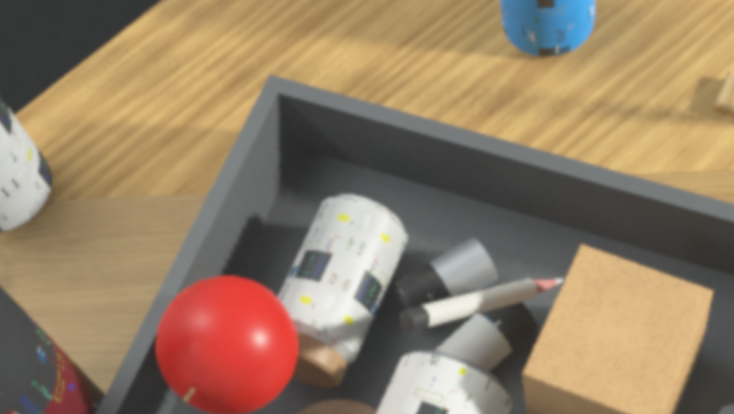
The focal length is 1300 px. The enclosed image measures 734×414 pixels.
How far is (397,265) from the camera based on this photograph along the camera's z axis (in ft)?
2.891

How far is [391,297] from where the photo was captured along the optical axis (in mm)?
870

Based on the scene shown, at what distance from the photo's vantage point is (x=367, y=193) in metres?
0.912

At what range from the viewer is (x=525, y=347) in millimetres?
838

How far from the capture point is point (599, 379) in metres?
0.723
